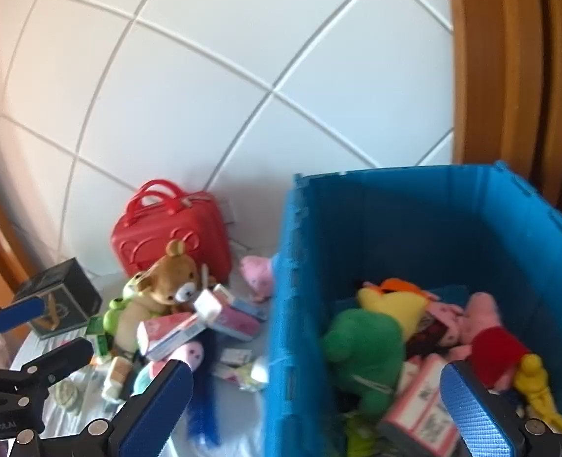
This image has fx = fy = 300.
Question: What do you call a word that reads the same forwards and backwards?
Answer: A palindrome.

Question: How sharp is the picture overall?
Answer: Somewhat soft and blurry.

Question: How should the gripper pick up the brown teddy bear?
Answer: Close gently around its soft head or body, taking care not to catch the boxes beside it.

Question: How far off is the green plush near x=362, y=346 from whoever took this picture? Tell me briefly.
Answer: Roughly 32.8 centimeters from the viewpoint.

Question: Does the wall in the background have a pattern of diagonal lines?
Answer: Yes, diagonal lines cross the white wall.

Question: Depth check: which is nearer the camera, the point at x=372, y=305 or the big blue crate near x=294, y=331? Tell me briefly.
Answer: the big blue crate near x=294, y=331

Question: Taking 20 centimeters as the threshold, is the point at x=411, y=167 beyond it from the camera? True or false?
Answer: True

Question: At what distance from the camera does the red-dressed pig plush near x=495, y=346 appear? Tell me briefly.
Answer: Looks like 34.7 centimeters.

